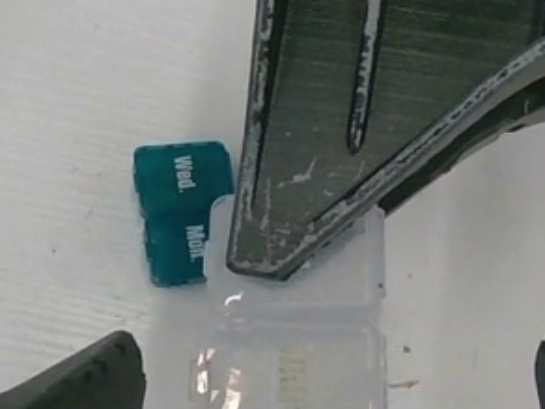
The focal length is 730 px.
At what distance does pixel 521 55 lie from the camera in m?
0.14

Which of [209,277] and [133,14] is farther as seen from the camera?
[133,14]

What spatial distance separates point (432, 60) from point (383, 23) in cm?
1.3

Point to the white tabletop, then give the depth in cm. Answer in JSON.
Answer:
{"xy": [30, 34], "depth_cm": 33.2}

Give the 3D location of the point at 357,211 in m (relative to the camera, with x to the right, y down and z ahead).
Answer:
(0.018, 0.002, 0.155)

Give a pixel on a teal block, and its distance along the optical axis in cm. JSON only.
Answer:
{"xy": [180, 210], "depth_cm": 30.3}

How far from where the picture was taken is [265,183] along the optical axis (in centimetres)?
15.8

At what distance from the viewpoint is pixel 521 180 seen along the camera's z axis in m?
0.38

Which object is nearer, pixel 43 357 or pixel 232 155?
pixel 43 357

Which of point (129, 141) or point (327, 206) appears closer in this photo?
point (327, 206)

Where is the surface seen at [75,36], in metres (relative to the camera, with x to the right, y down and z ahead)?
(-0.086, -0.073, 0.337)

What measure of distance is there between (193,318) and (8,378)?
0.08 metres

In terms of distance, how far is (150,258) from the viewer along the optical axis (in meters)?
0.30

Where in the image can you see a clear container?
(292, 398)

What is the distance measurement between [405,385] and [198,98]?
0.538 feet

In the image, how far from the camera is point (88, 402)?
120 millimetres

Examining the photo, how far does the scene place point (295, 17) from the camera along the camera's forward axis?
161 millimetres

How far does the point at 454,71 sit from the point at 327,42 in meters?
0.03

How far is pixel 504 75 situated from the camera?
0.477 feet

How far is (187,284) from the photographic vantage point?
0.32 metres
